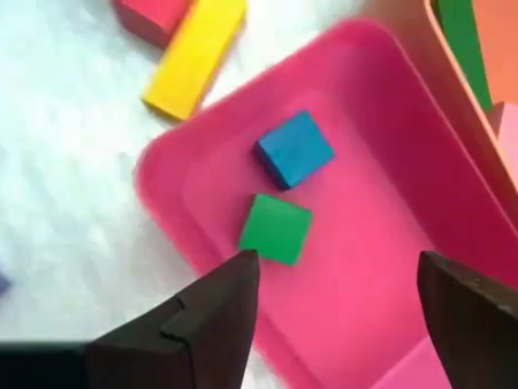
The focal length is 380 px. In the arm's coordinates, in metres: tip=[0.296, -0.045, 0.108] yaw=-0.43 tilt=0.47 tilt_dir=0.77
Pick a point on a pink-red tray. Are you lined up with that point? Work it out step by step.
Pink-red tray: at (400, 200)
Spot straight below the gripper: (292, 258)
Gap right in the picture ≈ 0.073 m
Gap up in the picture ≈ 0.033 m
Picture right, in the arm's axes = (cos(yaw), sin(yaw)) = (cos(-0.43), sin(-0.43)) = (0.909, -0.417)
Picture up, in the arm's axes = (-sin(yaw), cos(yaw)) = (0.417, 0.909)
Move = gap right × picture right + gap up × picture up = 0.073 × (0.909, -0.417) + 0.033 × (0.417, 0.909) = (0.080, 0.000) m
New position = tip + move = (0.296, -0.045) + (0.080, 0.000) = (0.376, -0.045) m
Length of the move = √(0.080² + 0.000²) = 0.080 m
Lined up (within 0.02 m)? 0.080 ≥ 0.02, so no
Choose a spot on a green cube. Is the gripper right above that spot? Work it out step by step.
Green cube: at (280, 220)
Spot straight below the gripper: (292, 258)
Gap right in the picture ≈ -0.007 m
Gap up in the picture ≈ 0.019 m
Picture right, in the arm's axes = (cos(yaw), sin(yaw)) = (cos(-0.43), sin(-0.43)) = (0.909, -0.417)
Picture up, in the arm's axes = (-sin(yaw), cos(yaw)) = (0.417, 0.909)
Move = gap right × picture right + gap up × picture up = -0.007 × (0.909, -0.417) + 0.019 × (0.417, 0.909) = (0.002, 0.020) m
New position = tip + move = (0.296, -0.045) + (0.002, 0.020) = (0.298, -0.025) m
Length of the move = √(0.002² + 0.020²) = 0.02010 m
Lined up (within 0.02 m)? 0.02010 ≥ 0.02, so no
